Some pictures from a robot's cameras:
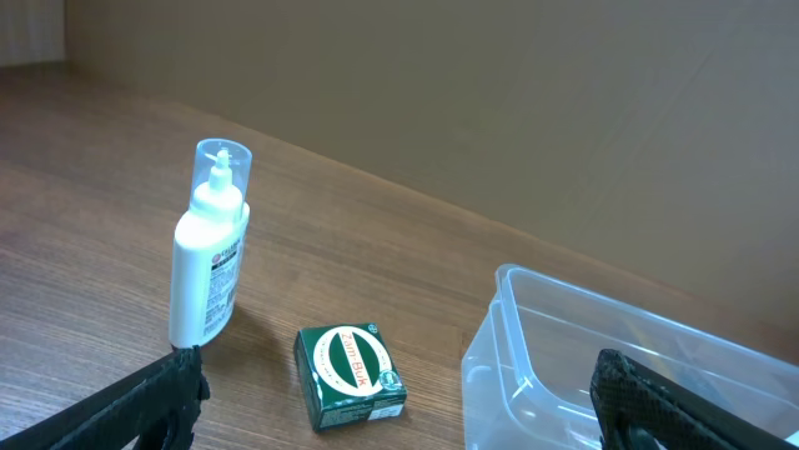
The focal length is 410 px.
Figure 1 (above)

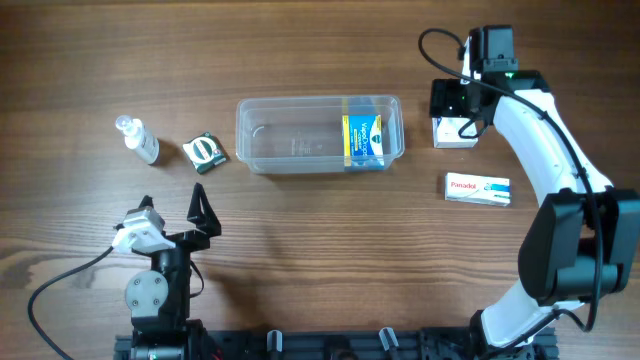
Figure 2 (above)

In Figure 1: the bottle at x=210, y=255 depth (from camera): 23.2 centimetres
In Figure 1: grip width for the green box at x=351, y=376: 6.4 centimetres
